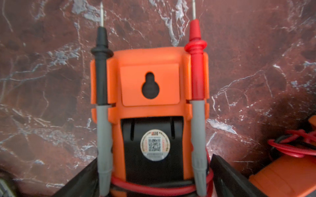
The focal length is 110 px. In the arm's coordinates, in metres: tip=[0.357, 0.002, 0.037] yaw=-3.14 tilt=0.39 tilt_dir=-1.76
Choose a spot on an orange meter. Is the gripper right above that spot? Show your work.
Orange meter: pixel (150, 81)
Spot straight below the gripper: (157, 160)
Error right in the picture ≈ -0.006 m
Error up in the picture ≈ 0.062 m
Picture right, in the arm's axes = (cos(yaw), sin(yaw)) = (cos(-3.14), sin(-3.14)) = (-1.000, -0.002)
Picture up, in the arm's axes = (-sin(yaw), cos(yaw)) = (0.002, -1.000)
Move = error right × picture right + error up × picture up = -0.006 × (-1.000, -0.002) + 0.062 × (0.002, -1.000) = (0.006, -0.062) m
Goal = tip + move = (0.357, 0.002) + (0.006, -0.062) = (0.363, -0.060) m
Length of the move = √(0.006² + (-0.062)²) = 0.062 m
Lined up (within 0.02 m)? 0.062 ≥ 0.02, so no
